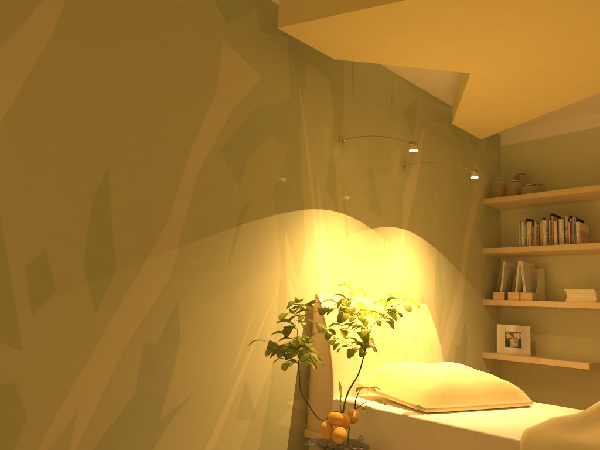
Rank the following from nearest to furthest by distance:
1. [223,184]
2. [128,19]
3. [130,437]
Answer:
[130,437]
[128,19]
[223,184]

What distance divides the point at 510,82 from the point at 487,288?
69.3 inches

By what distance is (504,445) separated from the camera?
1894 millimetres

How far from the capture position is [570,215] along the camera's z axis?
12.4 feet

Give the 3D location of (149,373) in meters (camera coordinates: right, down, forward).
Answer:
(-0.61, 0.61, 2.12)

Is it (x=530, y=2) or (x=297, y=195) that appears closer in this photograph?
(x=530, y=2)

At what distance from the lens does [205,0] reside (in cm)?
246

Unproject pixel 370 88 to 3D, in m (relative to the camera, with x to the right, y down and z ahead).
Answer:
(0.45, -0.86, 3.28)

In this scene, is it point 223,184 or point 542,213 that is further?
point 542,213

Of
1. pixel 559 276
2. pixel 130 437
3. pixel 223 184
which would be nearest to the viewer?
pixel 130 437

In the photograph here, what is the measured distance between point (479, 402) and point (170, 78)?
2053 millimetres

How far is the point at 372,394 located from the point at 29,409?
1.64 meters

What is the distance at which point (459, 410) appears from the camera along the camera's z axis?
7.70 feet

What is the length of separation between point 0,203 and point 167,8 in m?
1.12

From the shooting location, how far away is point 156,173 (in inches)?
87.0

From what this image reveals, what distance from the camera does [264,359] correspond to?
253 cm

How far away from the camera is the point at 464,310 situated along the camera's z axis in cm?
384

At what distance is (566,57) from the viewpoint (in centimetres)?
266

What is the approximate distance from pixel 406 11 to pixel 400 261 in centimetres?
157

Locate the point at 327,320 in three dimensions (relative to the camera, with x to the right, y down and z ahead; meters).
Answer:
(0.14, 0.49, 2.67)

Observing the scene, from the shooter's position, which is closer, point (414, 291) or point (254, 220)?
point (254, 220)

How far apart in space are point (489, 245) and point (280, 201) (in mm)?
2228

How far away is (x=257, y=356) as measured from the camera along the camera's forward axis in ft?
8.20
